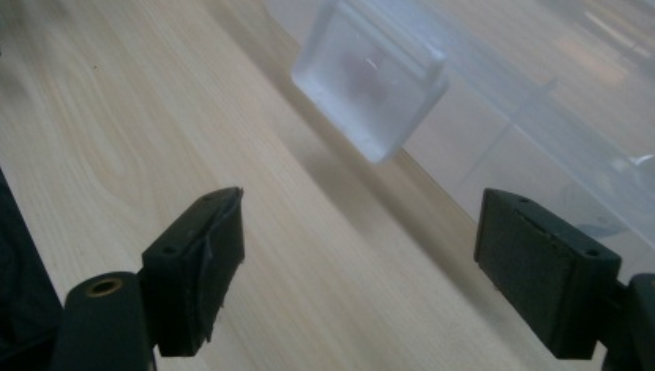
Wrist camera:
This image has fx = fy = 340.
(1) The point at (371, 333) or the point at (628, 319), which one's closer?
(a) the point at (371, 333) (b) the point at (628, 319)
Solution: b
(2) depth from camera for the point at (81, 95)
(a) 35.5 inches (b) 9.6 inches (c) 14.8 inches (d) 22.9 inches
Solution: b
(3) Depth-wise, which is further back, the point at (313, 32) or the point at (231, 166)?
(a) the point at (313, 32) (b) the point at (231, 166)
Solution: b
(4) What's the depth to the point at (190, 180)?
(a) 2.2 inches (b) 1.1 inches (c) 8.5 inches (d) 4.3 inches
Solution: c
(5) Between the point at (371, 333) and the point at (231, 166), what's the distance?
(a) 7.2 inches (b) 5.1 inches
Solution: b
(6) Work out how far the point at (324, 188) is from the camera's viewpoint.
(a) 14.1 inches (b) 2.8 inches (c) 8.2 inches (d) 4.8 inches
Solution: c
